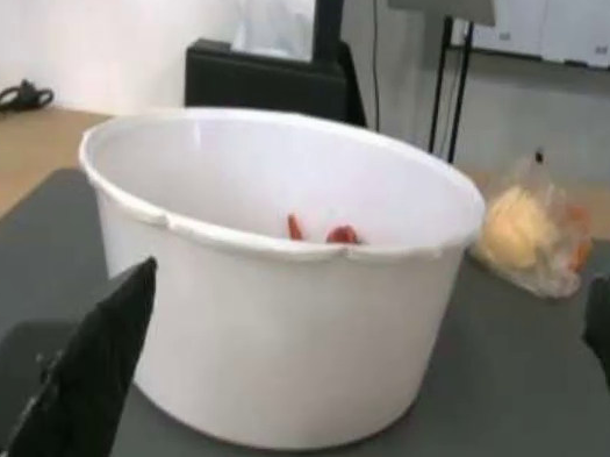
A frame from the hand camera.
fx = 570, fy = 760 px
The bowl seen at column 279, row 270 appears at a camera distance of 10 inches.
To fit around the bowl seen at column 279, row 270, the fingers should spread 7 inches.
